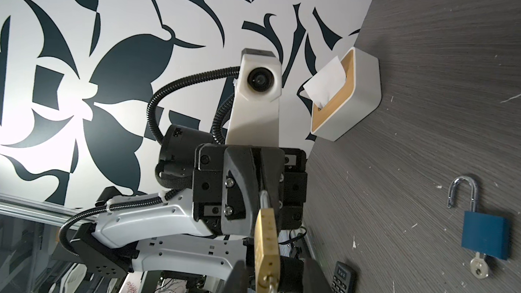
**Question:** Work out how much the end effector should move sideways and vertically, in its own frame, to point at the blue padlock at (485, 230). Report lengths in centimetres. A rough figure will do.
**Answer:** Right by 20 centimetres, then down by 9 centimetres.

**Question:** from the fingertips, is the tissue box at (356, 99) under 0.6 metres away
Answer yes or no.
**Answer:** Yes.

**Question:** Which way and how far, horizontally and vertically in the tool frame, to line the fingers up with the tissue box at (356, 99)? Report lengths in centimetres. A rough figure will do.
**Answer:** Right by 15 centimetres, then down by 7 centimetres.

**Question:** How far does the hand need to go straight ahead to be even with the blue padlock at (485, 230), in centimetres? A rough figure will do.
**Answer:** ~10 centimetres.

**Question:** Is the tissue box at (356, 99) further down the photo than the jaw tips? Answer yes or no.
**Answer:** No.

